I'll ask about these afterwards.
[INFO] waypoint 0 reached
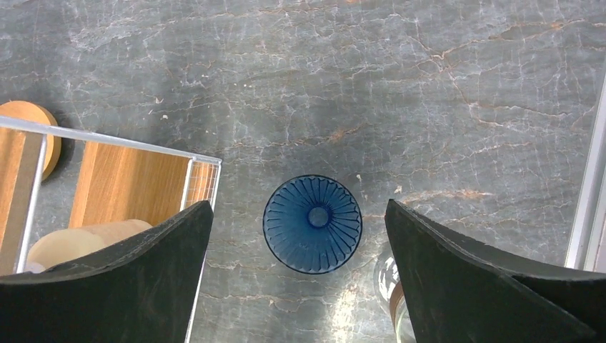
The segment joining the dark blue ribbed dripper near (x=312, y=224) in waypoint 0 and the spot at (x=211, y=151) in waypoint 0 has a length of 161 mm.
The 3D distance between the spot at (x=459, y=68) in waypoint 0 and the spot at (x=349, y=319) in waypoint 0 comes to 321 mm.
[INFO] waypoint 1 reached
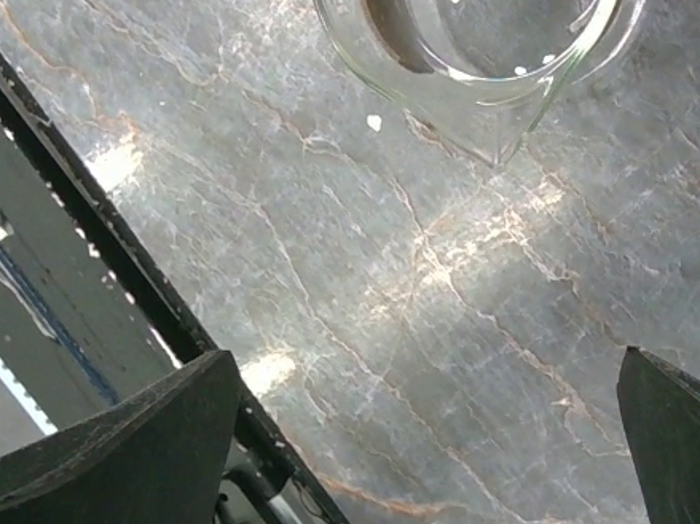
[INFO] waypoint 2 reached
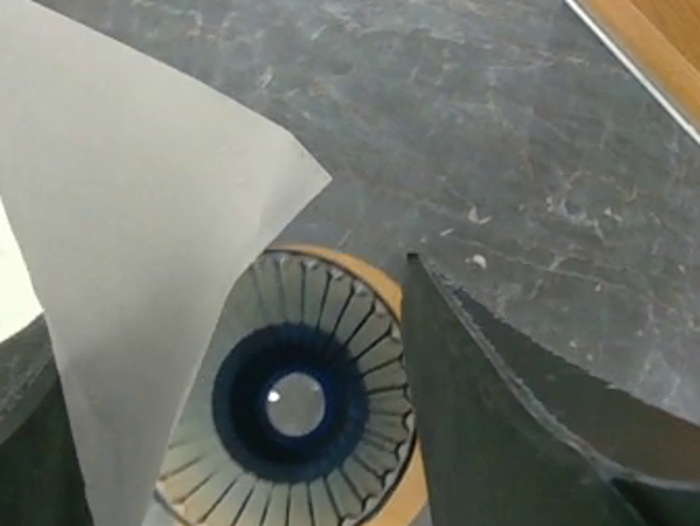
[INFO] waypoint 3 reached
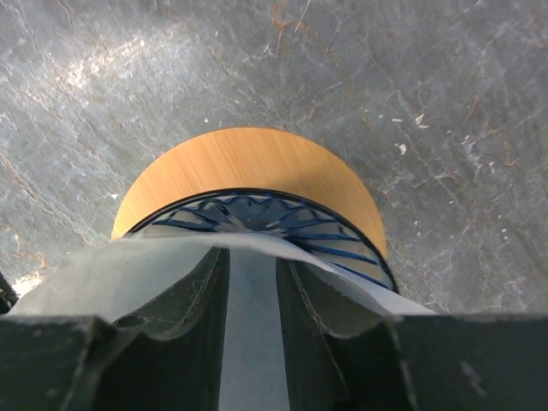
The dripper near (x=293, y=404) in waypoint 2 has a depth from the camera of 362 mm.
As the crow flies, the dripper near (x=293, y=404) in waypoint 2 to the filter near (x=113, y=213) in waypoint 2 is 247 mm.
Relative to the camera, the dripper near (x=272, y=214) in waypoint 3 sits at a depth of 127 mm.
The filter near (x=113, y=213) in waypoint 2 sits 124 mm from the camera.
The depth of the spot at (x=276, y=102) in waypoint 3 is 282 mm.
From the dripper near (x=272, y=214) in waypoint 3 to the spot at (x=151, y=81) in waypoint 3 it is 196 mm.
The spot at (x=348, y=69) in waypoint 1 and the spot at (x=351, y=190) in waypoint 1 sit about 55 mm from each other.
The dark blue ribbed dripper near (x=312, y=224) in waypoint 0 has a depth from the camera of 360 mm.
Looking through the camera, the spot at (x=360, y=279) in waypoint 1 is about 339 mm away.
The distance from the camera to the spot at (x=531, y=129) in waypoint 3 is 300 mm.
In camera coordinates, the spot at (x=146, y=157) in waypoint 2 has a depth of 130 mm.
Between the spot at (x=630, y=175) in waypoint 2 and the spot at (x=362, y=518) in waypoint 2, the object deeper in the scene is the spot at (x=630, y=175) in waypoint 2.
